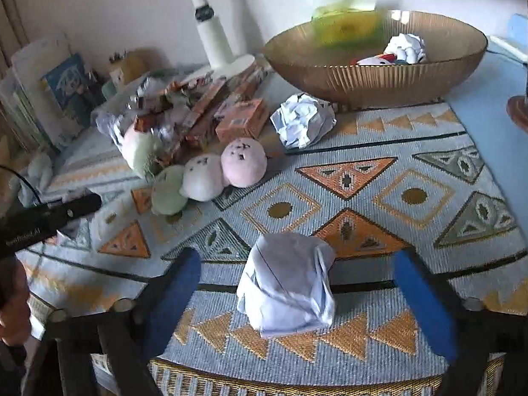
Q: Would `dist(the plush toy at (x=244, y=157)) < dist(the white lamp)` evaluate to true, with dist measured from the camera?
A: yes
Q: Suppose one were moved onto the camera's line of sight to the other, both keeping their distances. Which of the plush toy or the white lamp would be blocked?
A: the white lamp
